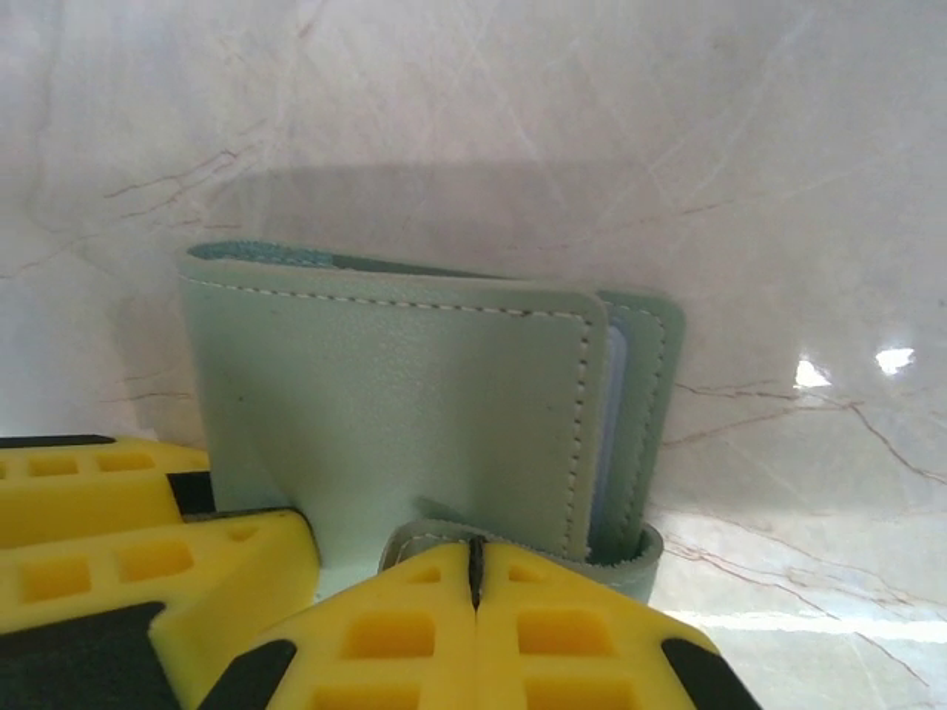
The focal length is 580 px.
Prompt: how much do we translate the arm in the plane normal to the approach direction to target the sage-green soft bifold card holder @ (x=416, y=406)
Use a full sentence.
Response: The end effector points straight at the sage-green soft bifold card holder after shifting 1 cm to the left and 3 cm up.

